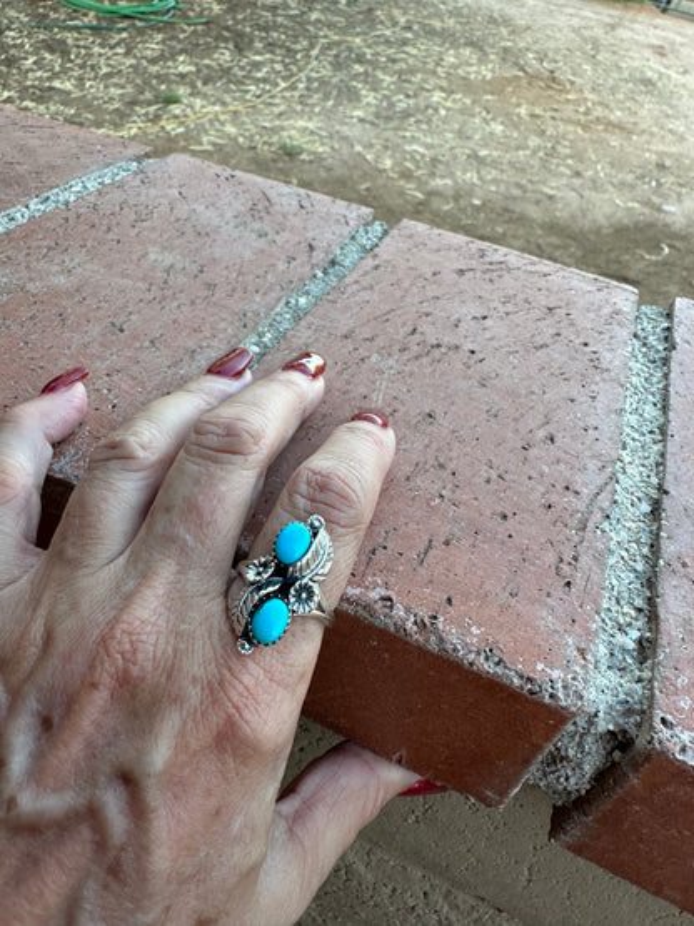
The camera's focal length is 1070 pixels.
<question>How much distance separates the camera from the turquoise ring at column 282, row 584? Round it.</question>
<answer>Close to 0.25 metres.</answer>
